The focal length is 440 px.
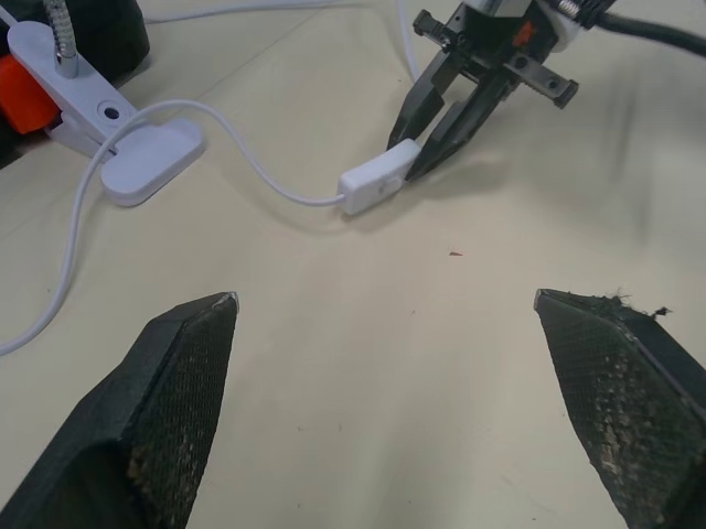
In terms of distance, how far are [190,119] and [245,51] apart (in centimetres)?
9.6

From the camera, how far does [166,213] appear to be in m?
0.27

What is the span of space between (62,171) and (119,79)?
0.11 metres

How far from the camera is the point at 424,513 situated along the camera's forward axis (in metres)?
0.18

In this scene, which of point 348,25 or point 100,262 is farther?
point 348,25

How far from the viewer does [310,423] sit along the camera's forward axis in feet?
0.63

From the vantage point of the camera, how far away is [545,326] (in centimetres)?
9.9

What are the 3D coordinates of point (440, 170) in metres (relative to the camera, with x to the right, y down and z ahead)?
(0.058, -0.063, 0.287)

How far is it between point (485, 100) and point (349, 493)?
215 mm

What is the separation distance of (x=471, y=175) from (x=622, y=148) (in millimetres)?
119

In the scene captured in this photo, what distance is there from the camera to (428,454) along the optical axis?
188 mm

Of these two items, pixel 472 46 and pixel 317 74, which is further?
pixel 317 74

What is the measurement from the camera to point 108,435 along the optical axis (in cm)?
5.6

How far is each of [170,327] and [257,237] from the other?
7.30 inches

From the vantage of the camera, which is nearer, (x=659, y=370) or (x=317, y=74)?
(x=659, y=370)

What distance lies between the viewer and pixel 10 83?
0.28 metres

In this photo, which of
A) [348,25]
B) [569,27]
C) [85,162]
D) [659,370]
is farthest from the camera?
[348,25]

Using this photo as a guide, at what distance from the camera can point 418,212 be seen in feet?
0.88

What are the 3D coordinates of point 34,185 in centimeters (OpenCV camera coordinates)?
(-21.3, -5.4, 28.8)

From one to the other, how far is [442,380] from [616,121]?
0.833 ft

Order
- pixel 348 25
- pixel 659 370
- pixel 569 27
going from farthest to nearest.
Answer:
pixel 348 25 → pixel 569 27 → pixel 659 370

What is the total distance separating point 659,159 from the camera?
0.30m

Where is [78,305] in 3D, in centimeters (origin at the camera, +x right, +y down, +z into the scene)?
(-14.9, 2.2, 23.5)
